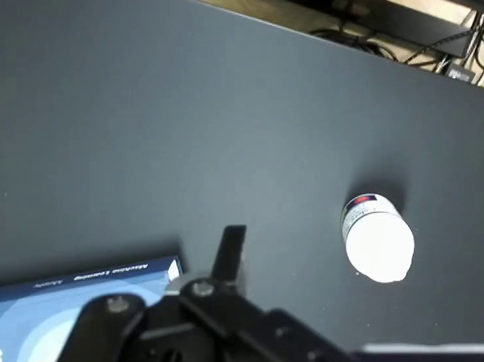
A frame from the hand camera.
Before I do anything, I need to know how wide the bottle is. Use millimeters. Answer: It measures about 54 millimeters.
Quick one: depth of the bottle (millimeters)? Answer: Its depth is about 374 millimeters.
